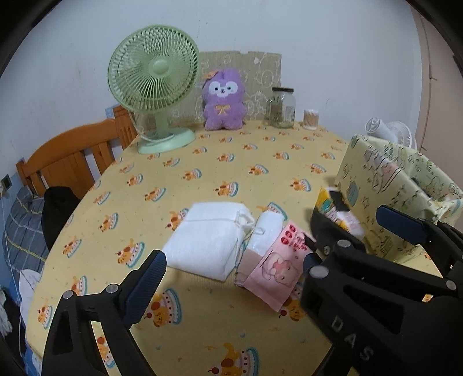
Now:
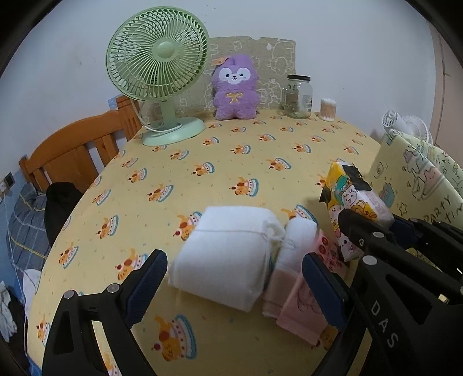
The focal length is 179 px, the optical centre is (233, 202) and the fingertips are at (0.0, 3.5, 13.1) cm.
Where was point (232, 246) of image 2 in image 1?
[211, 231]
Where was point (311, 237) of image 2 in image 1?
[278, 225]
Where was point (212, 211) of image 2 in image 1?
[197, 206]
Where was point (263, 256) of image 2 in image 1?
[236, 239]
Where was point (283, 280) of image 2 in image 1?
[252, 257]
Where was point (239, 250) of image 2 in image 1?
[216, 234]
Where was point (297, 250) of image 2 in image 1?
[265, 235]
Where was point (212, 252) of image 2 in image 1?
[195, 236]
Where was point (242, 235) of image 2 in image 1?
[219, 223]
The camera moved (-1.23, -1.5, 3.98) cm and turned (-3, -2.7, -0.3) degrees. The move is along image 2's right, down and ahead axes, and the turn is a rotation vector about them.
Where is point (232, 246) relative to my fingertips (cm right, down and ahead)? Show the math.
In image 1: (211, 231)
Lens distortion: small
Without the rotation = (211, 231) rotated by (3, 2.7, 0.3) degrees = (220, 221)
Shift in y = 221 - 246 = -25 px
Pixels from centre = 221 - 202 = 19 px
Depth = (focal length × move down - pixels from centre × move ahead) / shift = (179 × (-1.5) - 19 × 3.98) / (-25) = (-268.5 - 75.62) / (-25) = -344.12 / (-25) = 13.8 cm
Right of the camera = (x - centre x) × depth / focal length = (232 - 233) × 13.8 / 179 = -0.1 cm
Down from the camera = (y - centre y) × depth / focal length = (246 - 202) × 13.8 / 179 = 3.4 cm
From the fingertips = (right, down, depth) - fingertips = (-0.1, 3.4, 13.8) - (0.0, 3.5, 13.1) = (-0.1, -0.1, 0.7) cm
Between the fingers? maybe
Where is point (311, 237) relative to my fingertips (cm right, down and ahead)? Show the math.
In image 1: (278, 225)
Lens distortion: too large to triangulate
Depth by eye ≈ 14.3 cm
Right of the camera ≈ 6.7 cm
Down from the camera ≈ 3.1 cm
From the fingertips = (right, down, depth) - fingertips = (6.7, 3.1, 14.3) - (0.0, 3.5, 13.1) = (6.7, -0.4, 1.2) cm
Between the fingers? no
